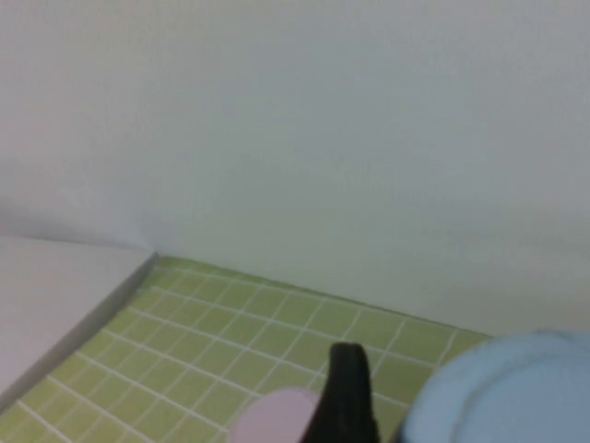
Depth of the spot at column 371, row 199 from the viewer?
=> 38.1 cm
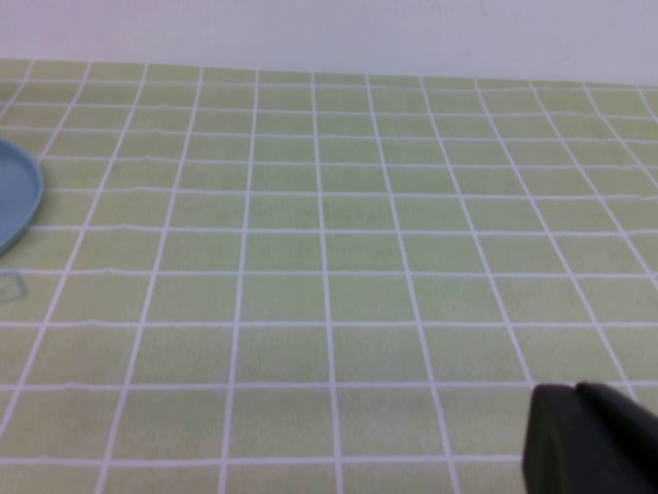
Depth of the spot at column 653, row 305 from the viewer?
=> 35.9 cm
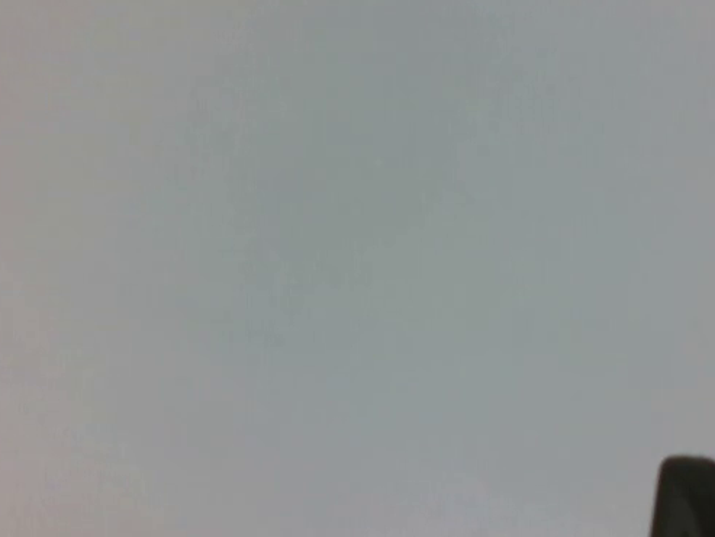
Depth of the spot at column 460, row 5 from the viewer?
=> 30.5 cm
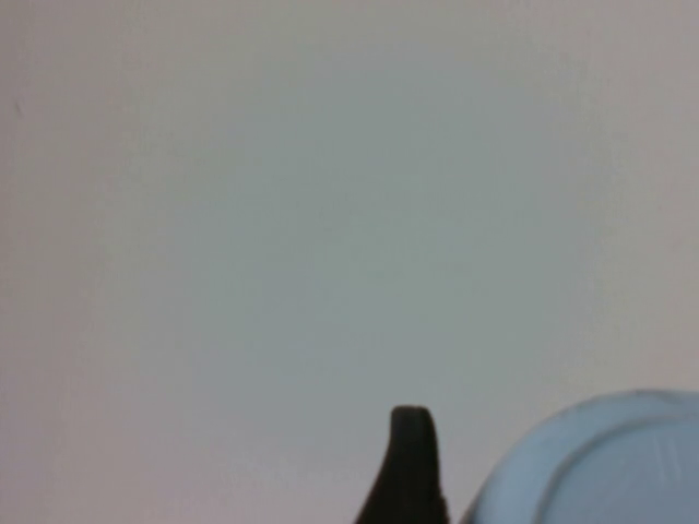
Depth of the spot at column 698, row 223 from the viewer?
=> 27.1 cm
